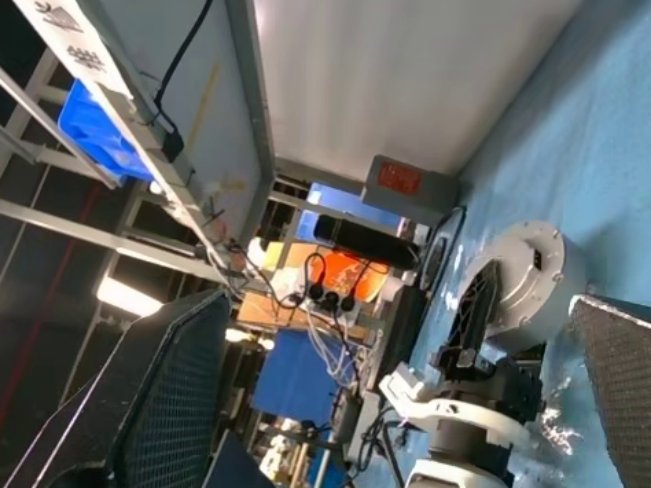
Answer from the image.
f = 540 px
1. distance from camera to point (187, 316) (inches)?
approximately 3.3 in
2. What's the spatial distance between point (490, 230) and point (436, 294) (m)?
approximately 0.198 m
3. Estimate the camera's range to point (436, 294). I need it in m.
approximately 0.879 m
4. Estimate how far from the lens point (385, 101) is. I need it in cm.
approximately 96.0 cm
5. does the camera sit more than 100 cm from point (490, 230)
no
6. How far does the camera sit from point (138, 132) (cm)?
approximately 56.6 cm
